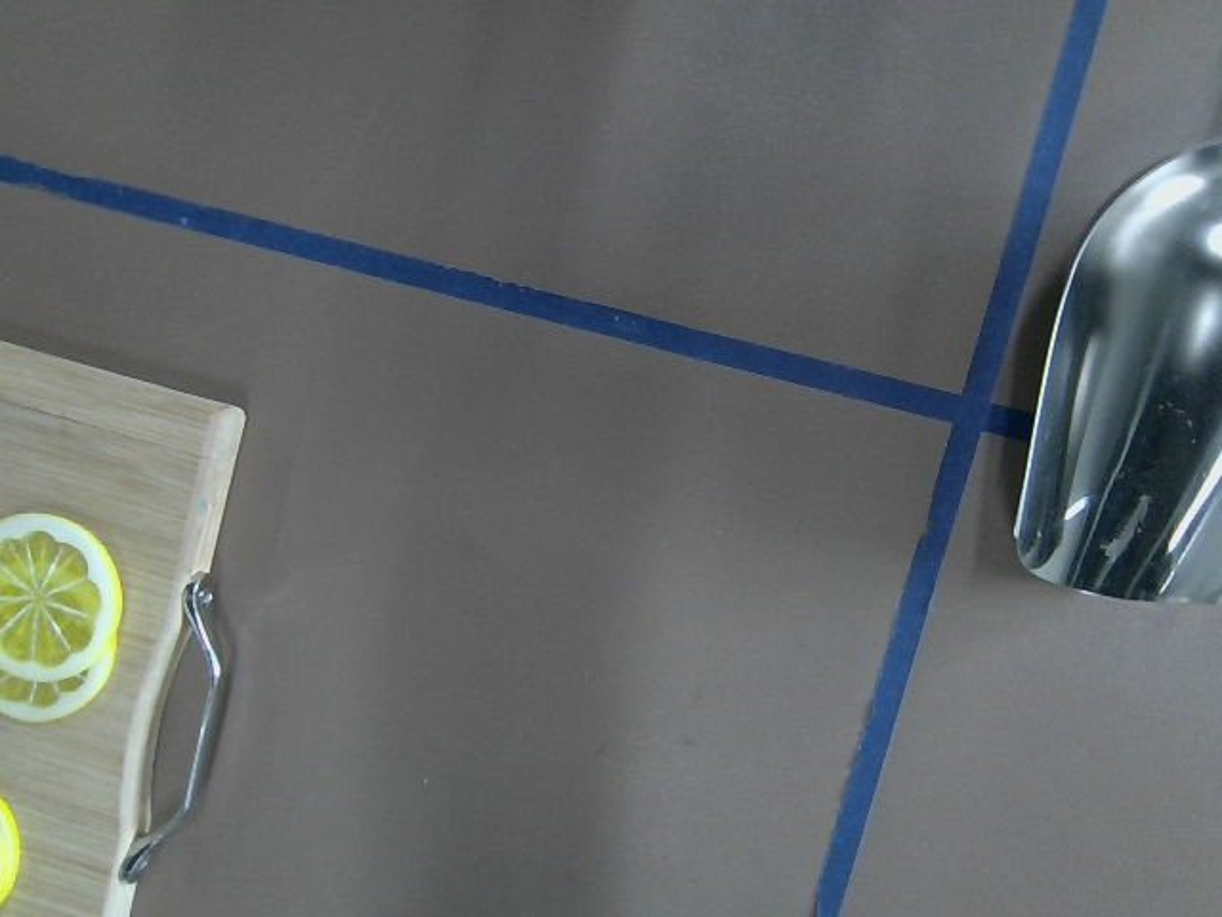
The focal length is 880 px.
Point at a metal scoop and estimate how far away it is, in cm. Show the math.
Location: (1127, 402)
Opposite edges: (1117, 193), (1117, 597)
Span in the image = 597 - 193 = 404 px
True span: about 12.9 cm
Distance = focal length * true span / span in the image = 880 * 12.9 / 404 = 28.1 cm
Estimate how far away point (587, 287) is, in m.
0.312
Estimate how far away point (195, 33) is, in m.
0.318
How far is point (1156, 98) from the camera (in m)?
0.293
